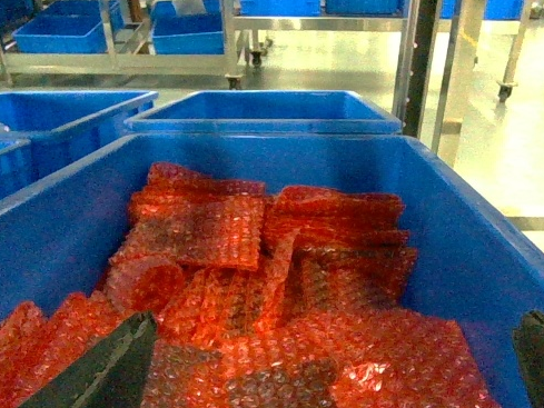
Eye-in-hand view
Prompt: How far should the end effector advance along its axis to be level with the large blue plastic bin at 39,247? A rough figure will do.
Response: 20 cm ahead.

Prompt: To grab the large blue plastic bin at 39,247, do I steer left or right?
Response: The answer is left.

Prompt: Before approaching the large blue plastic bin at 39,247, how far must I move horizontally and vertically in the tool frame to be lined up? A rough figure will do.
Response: The gripper should go 20 cm to the left and 11 cm down.

